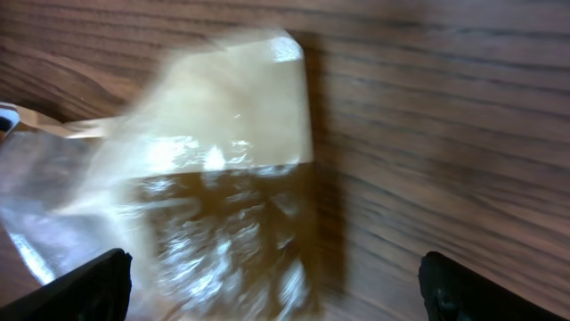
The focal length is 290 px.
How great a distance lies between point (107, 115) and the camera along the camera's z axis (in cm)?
16.6

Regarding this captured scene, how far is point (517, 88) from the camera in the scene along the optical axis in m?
0.098

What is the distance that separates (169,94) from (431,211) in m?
0.132

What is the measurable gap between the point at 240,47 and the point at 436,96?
82 millimetres

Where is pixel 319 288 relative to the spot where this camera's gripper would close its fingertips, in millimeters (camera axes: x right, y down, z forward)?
(20, 34, 58)

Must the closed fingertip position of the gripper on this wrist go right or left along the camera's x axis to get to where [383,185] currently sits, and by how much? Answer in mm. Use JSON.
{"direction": "right", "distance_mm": 44}

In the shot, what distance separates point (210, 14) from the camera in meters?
0.126

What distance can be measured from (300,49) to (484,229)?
4.13 inches

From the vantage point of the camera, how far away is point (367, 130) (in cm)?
12.0

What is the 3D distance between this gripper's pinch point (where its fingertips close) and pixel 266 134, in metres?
0.057

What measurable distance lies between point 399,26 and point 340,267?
0.112 meters

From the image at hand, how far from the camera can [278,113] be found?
12.5cm

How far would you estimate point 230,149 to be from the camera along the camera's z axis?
131 mm

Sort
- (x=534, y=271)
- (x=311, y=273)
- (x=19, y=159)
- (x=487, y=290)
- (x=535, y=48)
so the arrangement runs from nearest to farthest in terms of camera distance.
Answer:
1. (x=487, y=290)
2. (x=535, y=48)
3. (x=534, y=271)
4. (x=311, y=273)
5. (x=19, y=159)

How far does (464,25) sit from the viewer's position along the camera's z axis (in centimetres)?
9.8

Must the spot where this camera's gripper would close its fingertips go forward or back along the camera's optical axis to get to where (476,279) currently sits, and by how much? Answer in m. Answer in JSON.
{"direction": "back", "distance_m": 0.023}

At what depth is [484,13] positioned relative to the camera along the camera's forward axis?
0.095 m

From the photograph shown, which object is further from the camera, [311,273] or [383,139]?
[311,273]

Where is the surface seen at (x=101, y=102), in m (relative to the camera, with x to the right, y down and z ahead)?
(-0.103, -0.033, 0.164)

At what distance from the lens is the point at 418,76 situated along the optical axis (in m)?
0.107

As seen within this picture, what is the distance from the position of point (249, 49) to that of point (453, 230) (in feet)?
0.380

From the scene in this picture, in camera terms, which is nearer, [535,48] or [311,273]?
[535,48]

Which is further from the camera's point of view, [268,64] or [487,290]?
[268,64]

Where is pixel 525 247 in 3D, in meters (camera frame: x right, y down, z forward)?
(0.096, 0.035, 0.114)

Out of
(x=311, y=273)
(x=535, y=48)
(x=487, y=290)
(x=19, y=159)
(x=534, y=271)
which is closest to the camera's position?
(x=487, y=290)

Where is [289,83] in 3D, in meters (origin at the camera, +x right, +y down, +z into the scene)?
(0.003, -0.032, 0.122)
